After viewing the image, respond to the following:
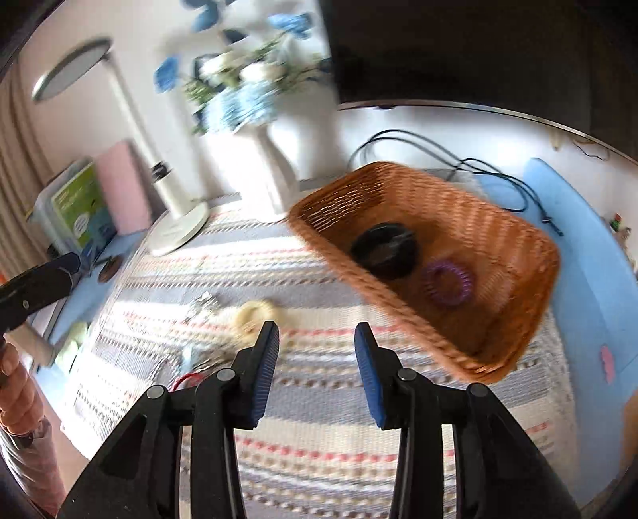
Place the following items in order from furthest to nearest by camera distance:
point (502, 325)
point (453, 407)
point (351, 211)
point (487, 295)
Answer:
point (351, 211), point (487, 295), point (502, 325), point (453, 407)

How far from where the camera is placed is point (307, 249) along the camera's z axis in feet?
1.121

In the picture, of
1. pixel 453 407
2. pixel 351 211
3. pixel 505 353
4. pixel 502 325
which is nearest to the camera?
pixel 453 407

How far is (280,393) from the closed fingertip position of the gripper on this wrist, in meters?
0.126

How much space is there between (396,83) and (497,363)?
329 mm

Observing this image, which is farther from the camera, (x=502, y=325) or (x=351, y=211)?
(x=351, y=211)

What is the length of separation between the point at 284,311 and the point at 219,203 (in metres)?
0.339

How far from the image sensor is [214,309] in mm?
301

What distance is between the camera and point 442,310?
21.8 centimetres

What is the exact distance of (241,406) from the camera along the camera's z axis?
6.6 centimetres

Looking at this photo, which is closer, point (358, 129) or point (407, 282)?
point (407, 282)

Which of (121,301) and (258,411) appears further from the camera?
(121,301)

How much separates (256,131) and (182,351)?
12.16 inches

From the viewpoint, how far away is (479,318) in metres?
0.203

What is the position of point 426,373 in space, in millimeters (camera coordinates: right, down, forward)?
(99, 99, 194)

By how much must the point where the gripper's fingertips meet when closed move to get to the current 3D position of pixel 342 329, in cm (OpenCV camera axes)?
(2.3, 2.9, 11.8)

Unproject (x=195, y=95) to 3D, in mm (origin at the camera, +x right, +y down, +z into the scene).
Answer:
(-198, -274, 287)

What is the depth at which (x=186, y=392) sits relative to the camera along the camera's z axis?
0.070m

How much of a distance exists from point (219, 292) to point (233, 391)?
0.892 feet

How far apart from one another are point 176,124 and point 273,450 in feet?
1.916

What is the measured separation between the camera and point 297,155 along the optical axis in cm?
44.9

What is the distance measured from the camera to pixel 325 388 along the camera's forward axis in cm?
20.8

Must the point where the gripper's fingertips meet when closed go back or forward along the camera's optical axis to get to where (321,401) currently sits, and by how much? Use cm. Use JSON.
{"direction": "forward", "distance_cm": 7.0}

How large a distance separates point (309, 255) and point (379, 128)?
0.900 feet

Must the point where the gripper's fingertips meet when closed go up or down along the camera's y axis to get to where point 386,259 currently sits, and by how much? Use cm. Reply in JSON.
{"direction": "up", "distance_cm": 4.2}

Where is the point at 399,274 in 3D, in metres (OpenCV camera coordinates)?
(0.084, 0.009, 0.246)

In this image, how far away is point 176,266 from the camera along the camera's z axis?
15.12 inches
